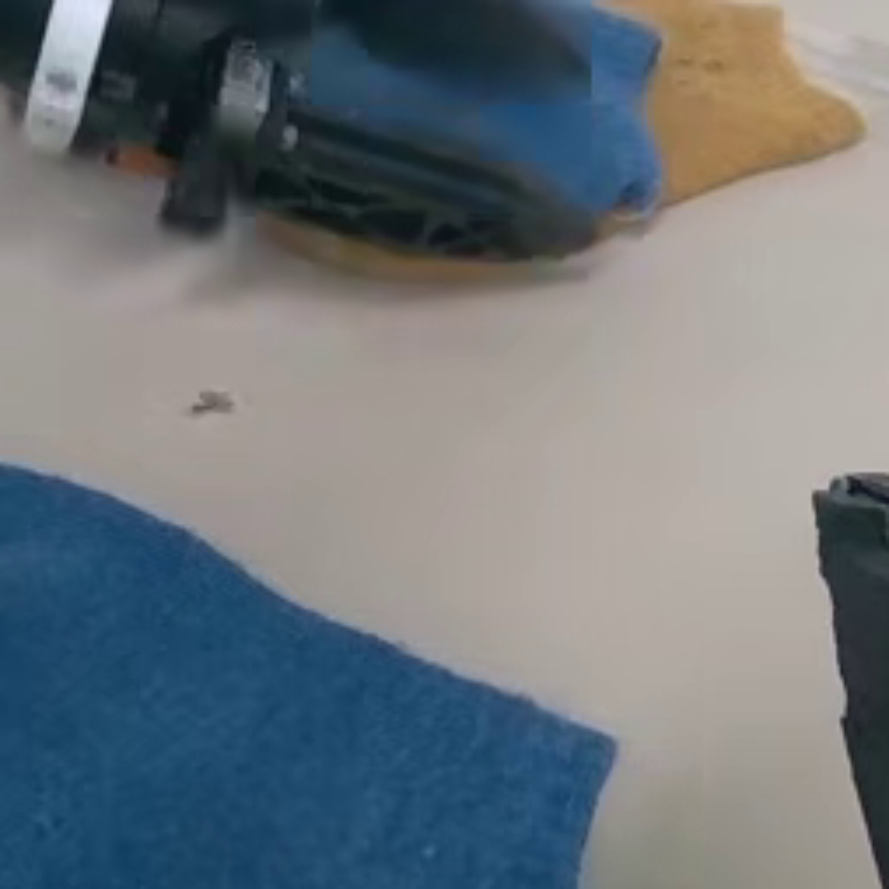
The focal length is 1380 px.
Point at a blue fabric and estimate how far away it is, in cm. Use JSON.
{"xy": [470, 78], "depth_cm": 30.0}
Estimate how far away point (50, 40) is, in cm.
25.4
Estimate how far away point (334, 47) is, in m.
0.29
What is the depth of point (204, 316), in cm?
28.6
